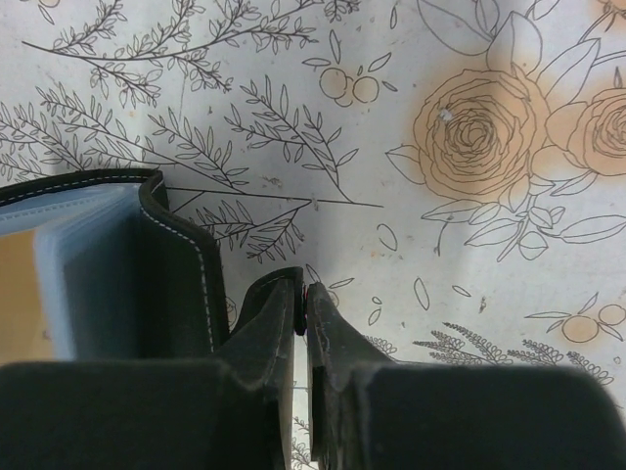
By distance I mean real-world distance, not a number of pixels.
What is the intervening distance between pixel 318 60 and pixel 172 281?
8.4cm

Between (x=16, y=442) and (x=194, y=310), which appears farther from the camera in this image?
(x=194, y=310)

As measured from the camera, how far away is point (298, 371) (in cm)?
11.8

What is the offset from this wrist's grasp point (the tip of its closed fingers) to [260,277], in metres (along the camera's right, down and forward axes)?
(-0.016, -0.004, 0.012)

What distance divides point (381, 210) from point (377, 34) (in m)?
0.055

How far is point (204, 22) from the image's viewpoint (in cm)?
13.6

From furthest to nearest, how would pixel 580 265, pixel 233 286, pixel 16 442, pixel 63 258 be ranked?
pixel 233 286, pixel 580 265, pixel 63 258, pixel 16 442

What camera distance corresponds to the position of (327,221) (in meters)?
0.150

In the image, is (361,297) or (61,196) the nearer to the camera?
(61,196)

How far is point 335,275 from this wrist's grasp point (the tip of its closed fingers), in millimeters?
15

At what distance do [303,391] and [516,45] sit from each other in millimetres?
120

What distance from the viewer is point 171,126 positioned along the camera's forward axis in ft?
0.488

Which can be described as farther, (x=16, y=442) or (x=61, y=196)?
(x=61, y=196)

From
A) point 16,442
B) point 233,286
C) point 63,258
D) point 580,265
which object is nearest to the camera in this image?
point 16,442

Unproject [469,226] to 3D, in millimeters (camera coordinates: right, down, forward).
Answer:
(53, -3, 143)

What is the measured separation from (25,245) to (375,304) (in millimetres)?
114

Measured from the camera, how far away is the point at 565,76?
4.95 inches

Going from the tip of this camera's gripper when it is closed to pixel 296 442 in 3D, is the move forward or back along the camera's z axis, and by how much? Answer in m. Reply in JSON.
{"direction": "forward", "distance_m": 0.032}

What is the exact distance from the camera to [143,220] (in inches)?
5.39

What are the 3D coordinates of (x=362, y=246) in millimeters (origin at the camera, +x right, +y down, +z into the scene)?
(17, 4, 151)

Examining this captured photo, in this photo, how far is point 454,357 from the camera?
159 millimetres

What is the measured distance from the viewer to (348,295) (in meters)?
0.158

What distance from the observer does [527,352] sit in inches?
6.05

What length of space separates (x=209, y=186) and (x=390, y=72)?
73 mm

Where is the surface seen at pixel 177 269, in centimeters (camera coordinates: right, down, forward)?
(-4.2, 1.1, 12.9)

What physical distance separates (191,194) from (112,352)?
0.202 feet

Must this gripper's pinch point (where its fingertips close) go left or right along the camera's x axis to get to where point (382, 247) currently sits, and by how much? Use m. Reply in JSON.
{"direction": "right", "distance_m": 0.028}
